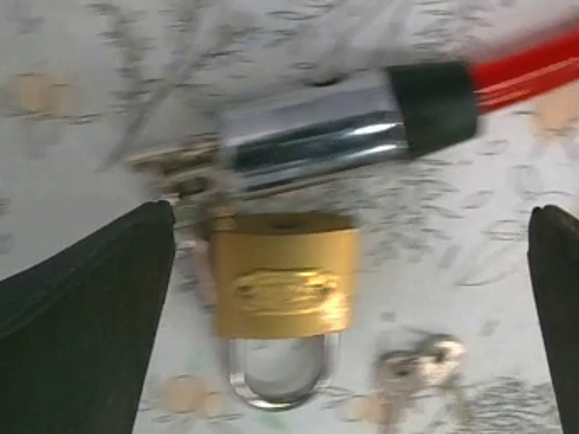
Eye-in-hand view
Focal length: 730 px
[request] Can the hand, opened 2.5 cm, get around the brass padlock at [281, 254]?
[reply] No.
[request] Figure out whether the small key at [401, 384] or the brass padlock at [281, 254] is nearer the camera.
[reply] brass padlock
